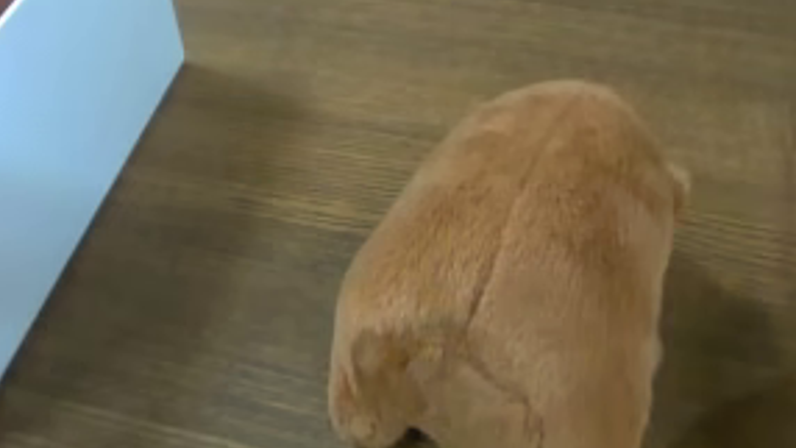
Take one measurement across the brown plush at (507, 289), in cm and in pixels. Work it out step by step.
Physical size ~ 7.2 cm
Opposite edges: (359, 251), (656, 329)
Apparent size = sqrt((656 - 359)**2 + (329 - 251)**2) = 307 px
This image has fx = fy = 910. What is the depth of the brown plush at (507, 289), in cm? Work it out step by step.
Distance = focal length * physical size / apparent size = 910 * 7.2 / 307 = 21.3 cm
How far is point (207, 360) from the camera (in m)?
0.274
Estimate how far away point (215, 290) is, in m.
0.294
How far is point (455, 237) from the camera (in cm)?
20.0
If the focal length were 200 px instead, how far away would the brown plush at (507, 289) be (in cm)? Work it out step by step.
Distance = focal length * physical size / apparent size = 200 * 7.2 / 307 = 4.7 cm
